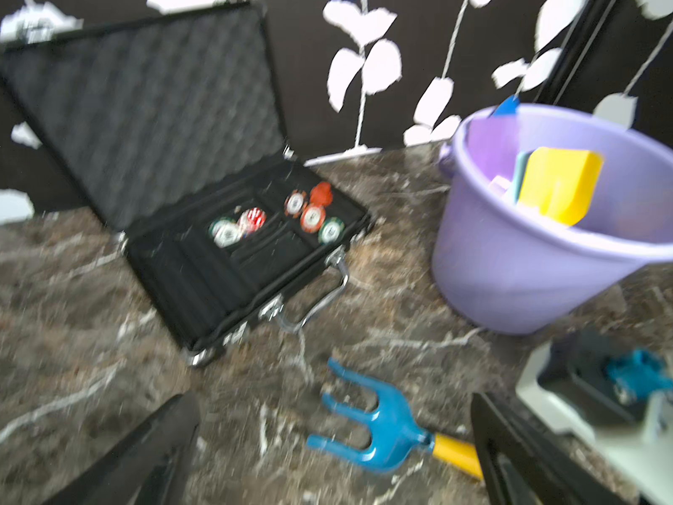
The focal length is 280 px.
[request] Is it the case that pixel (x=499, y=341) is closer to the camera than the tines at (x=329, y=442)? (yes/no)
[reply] No.
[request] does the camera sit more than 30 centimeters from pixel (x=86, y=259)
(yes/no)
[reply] Yes.
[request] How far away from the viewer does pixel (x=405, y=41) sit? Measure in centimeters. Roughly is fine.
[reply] 49
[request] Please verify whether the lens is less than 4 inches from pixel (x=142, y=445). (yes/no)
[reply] Yes.
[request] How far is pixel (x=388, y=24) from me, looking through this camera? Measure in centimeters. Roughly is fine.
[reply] 46
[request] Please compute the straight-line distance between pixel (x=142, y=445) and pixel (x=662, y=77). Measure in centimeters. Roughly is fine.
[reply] 82
